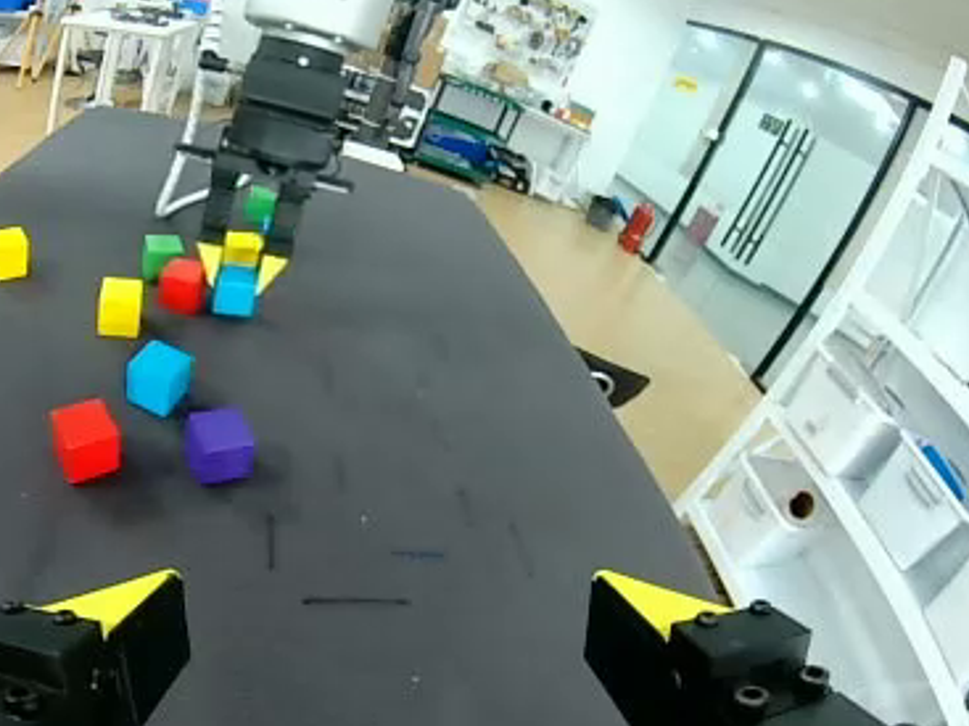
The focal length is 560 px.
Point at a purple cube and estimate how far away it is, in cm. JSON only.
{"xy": [217, 436], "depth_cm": 28.7}
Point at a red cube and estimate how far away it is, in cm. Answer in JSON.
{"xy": [83, 429], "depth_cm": 25.3}
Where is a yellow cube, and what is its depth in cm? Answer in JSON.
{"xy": [6, 244], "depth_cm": 34.5}
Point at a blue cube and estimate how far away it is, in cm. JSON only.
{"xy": [159, 376], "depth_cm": 30.8}
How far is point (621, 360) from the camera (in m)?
2.566
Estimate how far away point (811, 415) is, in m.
1.171
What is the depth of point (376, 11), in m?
0.314
